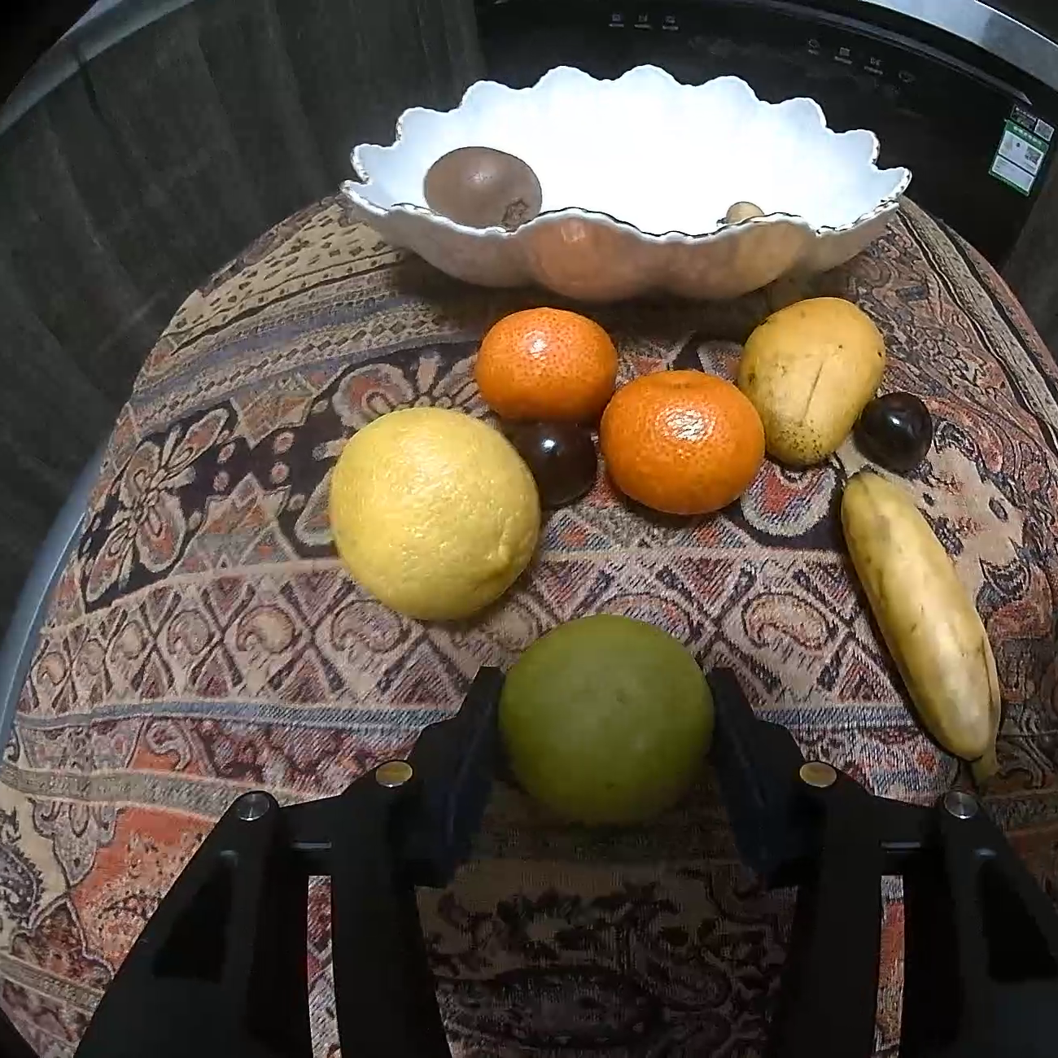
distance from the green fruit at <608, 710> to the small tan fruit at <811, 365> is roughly 0.126 m
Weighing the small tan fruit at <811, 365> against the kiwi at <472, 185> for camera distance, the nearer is the small tan fruit.
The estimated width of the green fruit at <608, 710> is 0.044 m.
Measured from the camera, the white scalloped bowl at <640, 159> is 0.258 m away.
